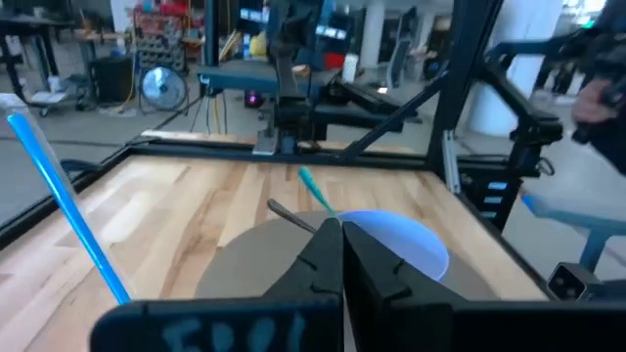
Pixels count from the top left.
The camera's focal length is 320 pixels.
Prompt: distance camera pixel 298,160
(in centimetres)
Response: 70.0 centimetres

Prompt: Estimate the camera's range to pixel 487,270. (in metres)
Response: 0.434 metres

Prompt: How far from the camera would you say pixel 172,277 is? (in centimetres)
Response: 38.1 centimetres

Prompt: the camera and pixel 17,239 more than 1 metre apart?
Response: no

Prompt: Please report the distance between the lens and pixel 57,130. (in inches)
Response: 112.6 inches

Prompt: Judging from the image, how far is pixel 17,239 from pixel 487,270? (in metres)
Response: 0.635 metres

